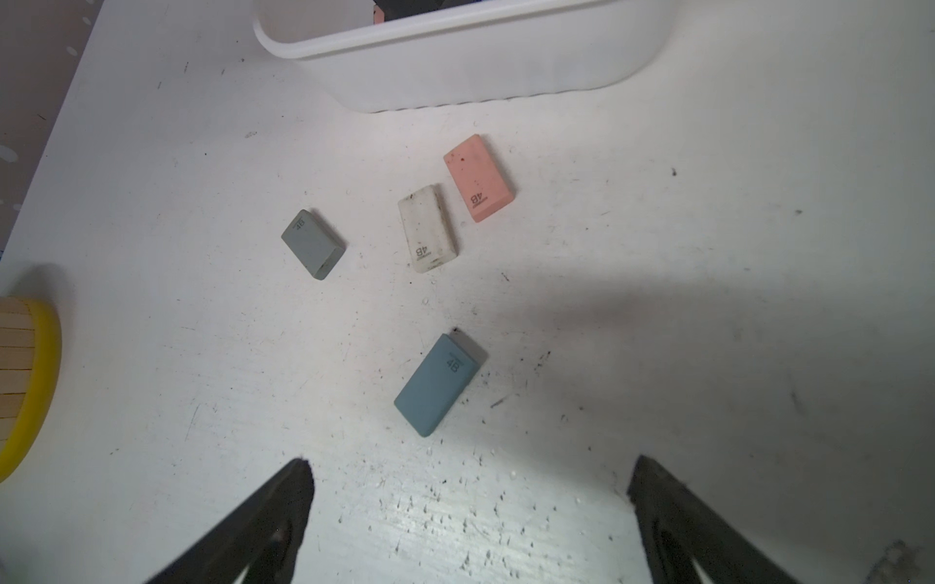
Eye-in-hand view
If the image were rotated 90 degrees counterclockwise, would the dark grey eraser near [316, 246] be above or below the pink eraser near [485, 193]?
A) above
B) below
B)
If you rotated the image a full 360 degrees, which side of the dark grey eraser near [316, 246] would the pink eraser near [485, 193] be on, left or right?
A) right
B) left
A)
